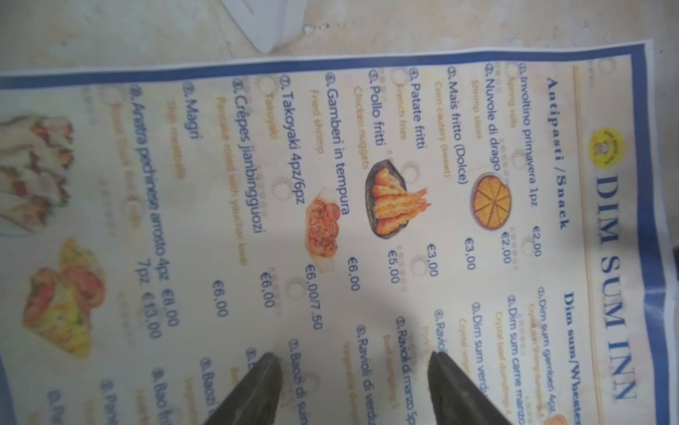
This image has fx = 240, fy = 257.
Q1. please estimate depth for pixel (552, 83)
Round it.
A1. 4 inches

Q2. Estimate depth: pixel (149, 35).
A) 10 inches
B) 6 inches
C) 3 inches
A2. C

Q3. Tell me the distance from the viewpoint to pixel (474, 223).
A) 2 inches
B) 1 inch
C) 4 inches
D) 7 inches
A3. C

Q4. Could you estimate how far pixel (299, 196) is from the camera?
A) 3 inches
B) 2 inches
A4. A

